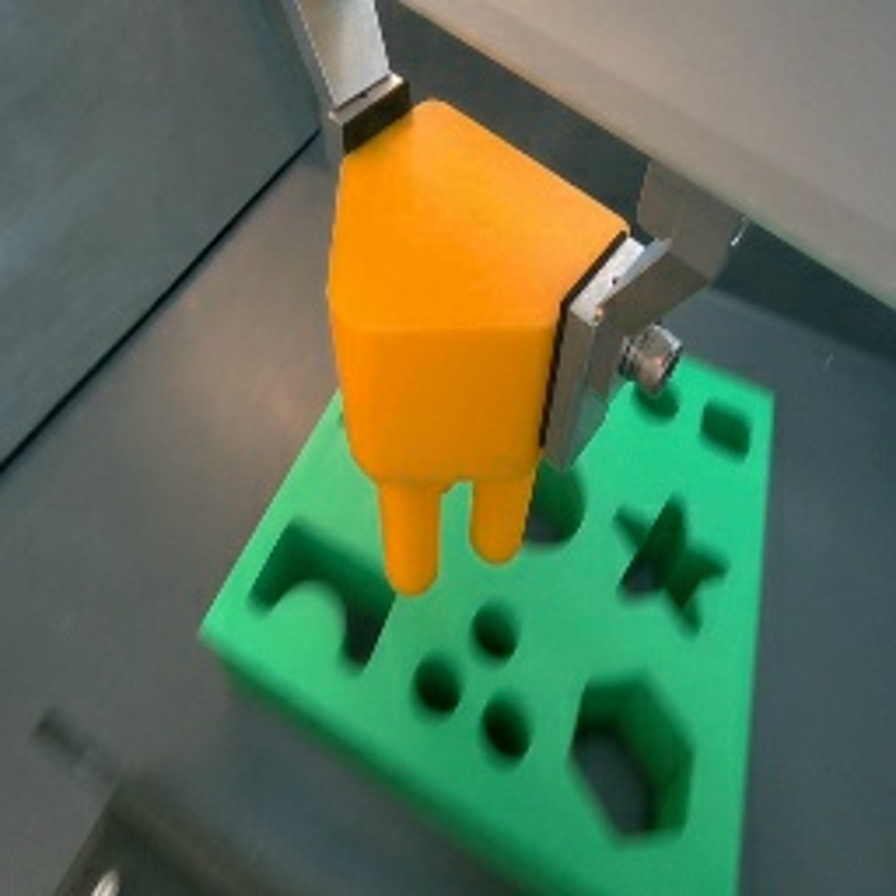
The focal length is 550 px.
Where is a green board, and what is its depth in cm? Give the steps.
Position in the image: (575, 712)
Opposite edges: (220, 600), (754, 635)
Span in the image = √((754 - 220)² + (635 - 600)²) = 535 px
Real span ≈ 24.5 cm
Distance = focal length × real span / span in the image = 550 × 24.5 / 535 = 25.2 cm
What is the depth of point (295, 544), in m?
0.279
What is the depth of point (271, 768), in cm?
26.2
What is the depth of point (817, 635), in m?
0.303
